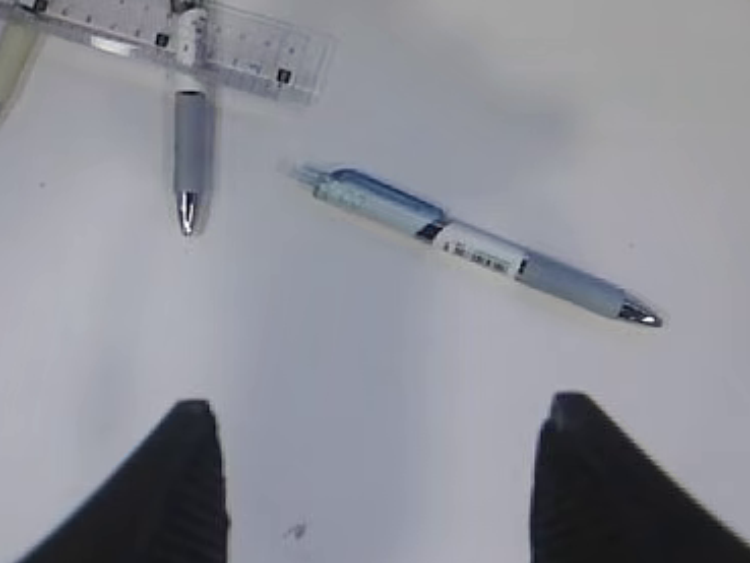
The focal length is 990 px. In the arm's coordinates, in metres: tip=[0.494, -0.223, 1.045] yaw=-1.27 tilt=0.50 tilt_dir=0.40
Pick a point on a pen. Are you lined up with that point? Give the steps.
Pen: pixel (350, 192)
Going straight down, the gripper lands at: (394, 332)
Gap right in the picture ≈ -0.017 m
Gap up in the picture ≈ 0.053 m
Picture right, in the arm's axes = (cos(yaw), sin(yaw)) = (cos(-1.27), sin(-1.27)) = (0.296, -0.955)
Picture up, in the arm's axes = (-sin(yaw), cos(yaw)) = (0.955, 0.296)
Move = gap right * picture right + gap up * picture up = -0.017 * (0.296, -0.955) + 0.053 * (0.955, 0.296) = (0.046, 0.032) m
Goal = tip + move = (0.494, -0.223) + (0.046, 0.032) = (0.540, -0.191) m
Distance to move = sqrt(0.046^2 + 0.032^2) = 0.056 m
Lined up (within 0.02 m)? 0.056 >= 0.02, so no
